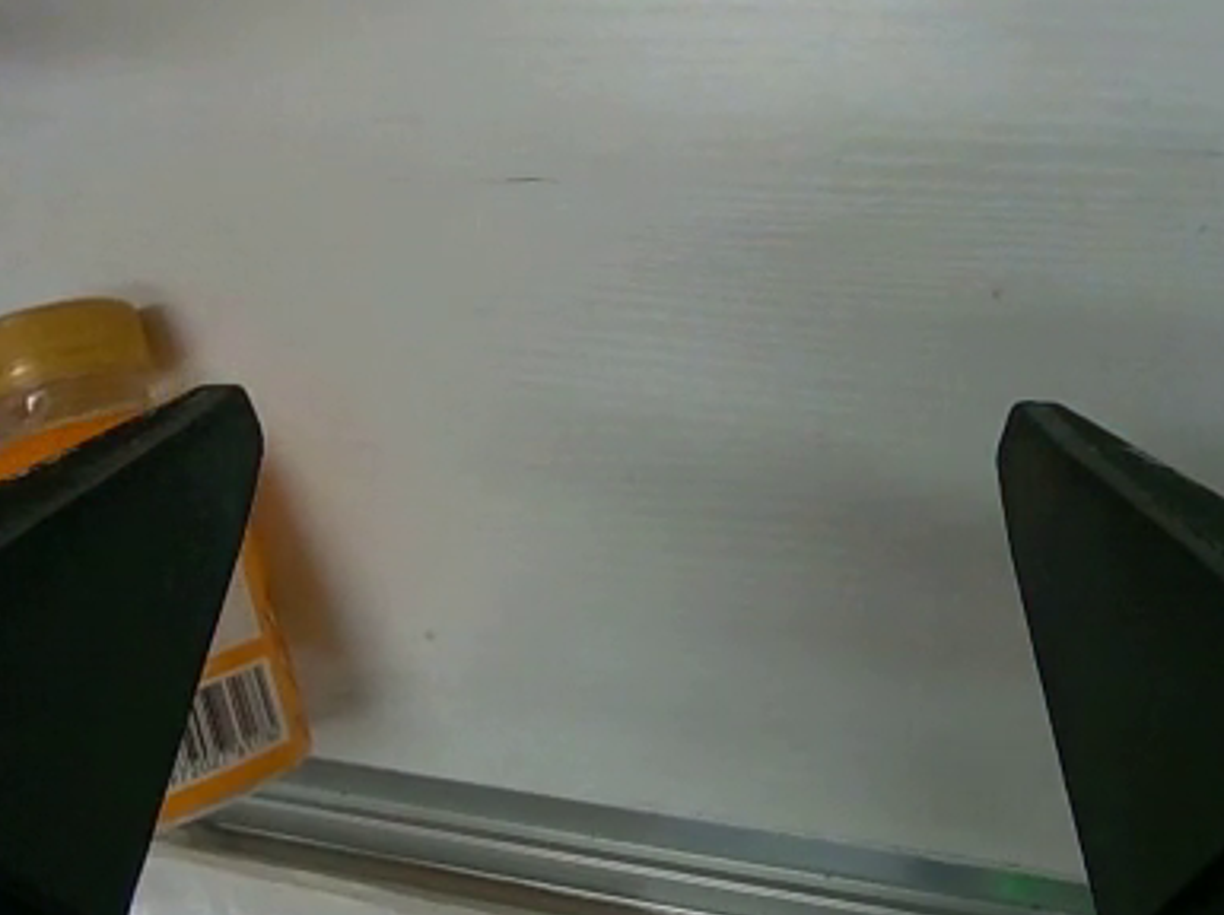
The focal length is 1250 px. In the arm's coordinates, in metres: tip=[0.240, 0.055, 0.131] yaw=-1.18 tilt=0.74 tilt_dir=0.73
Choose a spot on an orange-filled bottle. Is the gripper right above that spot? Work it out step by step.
Orange-filled bottle: at (58, 373)
Spot straight below the gripper: (812, 260)
Gap right in the image ≈ -0.166 m
Gap up in the image ≈ -0.030 m
Image right, in the arm's axes = (cos(yaw), sin(yaw)) = (cos(-1.18), sin(-1.18)) = (0.381, -0.925)
Image up, in the arm's axes = (-sin(yaw), cos(yaw)) = (0.925, 0.381)
Move = gap right × image right + gap up × image up = -0.166 × (0.381, -0.925) + (-0.030) × (0.925, 0.381) = (-0.091, 0.142) m
Goal = tip + move = (0.240, 0.055) + (-0.091, 0.142) = (0.149, 0.197) m
Distance to move = √((-0.091)² + 0.142²) = 0.169 m
Lined up (within 0.02 m)? 0.169 ≥ 0.02, so no
